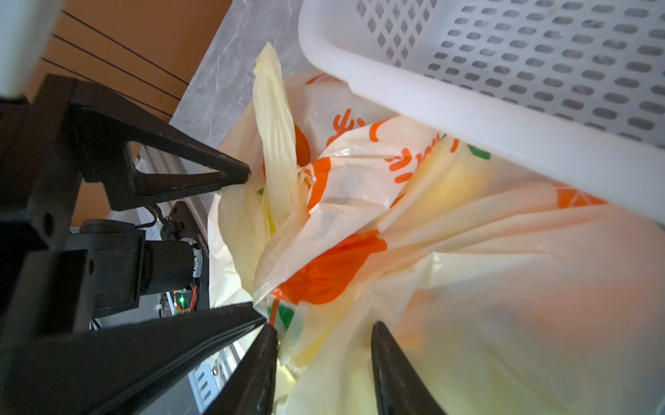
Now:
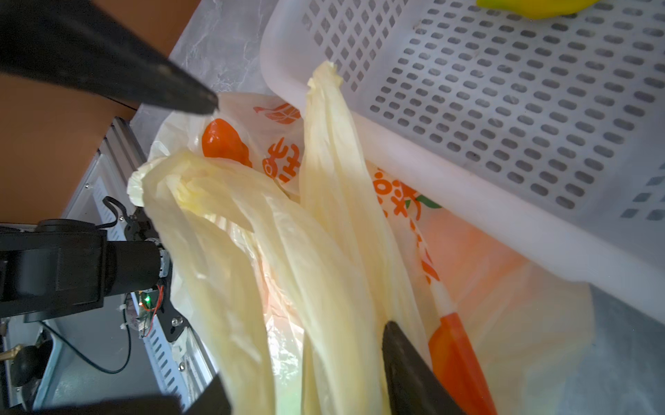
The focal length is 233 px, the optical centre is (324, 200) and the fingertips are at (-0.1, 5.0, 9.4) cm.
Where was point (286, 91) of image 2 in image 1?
[331, 63]
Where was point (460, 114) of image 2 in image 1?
[532, 84]
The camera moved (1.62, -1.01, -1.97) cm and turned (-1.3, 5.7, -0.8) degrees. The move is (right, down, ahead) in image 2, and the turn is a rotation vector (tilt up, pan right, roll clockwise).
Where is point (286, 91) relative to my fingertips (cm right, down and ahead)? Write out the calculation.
Match in image 1: (331, 63)
Lens distortion: small
Corrected for the turn = (331, 63) rotated by (1.3, -5.7, 0.8) degrees = (310, 56)
Disparity in y = 56 - 91 = -35 px
Pixels from centre = 56 - 200 = -144 px
Depth = (focal length * move down - pixels from centre * move ahead) / disparity = (233 * (-1.01) - (-144) * (-1.97)) / (-35) = (-235.33 - 283.68) / (-35) = -519.01 / (-35) = 14.8 cm
Right of the camera ~ -2.4 cm
Down from the camera ~ -6.5 cm
Offset = (right, down, depth) - fingertips = (-2.4, -6.5, 14.8) - (-0.1, 5.0, 9.4) = (-2.3, -11.5, 5.4) cm
Between the fingers? no
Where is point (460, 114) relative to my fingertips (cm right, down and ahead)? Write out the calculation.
Match in image 1: (532, 84)
Lens distortion: small
Corrected for the turn = (532, 84) rotated by (1.3, -5.7, 0.8) degrees = (497, 89)
Disparity in x = 497 - 460 = 37 px
Pixels from centre = 497 - 324 = 173 px
Depth = (focal length * move right - pixels from centre * move ahead) / disparity = (233 * 1.62 - 173 * (-1.97)) / 37 = (377.46 - (-340.81)) / 37 = 718.27 / 37 = 19.4 cm
Right of the camera ~ 11.3 cm
Down from the camera ~ -6.8 cm
Offset = (right, down, depth) - fingertips = (11.3, -6.8, 19.4) - (-0.1, 5.0, 9.4) = (11.4, -11.8, 10.0) cm
Between the fingers? no
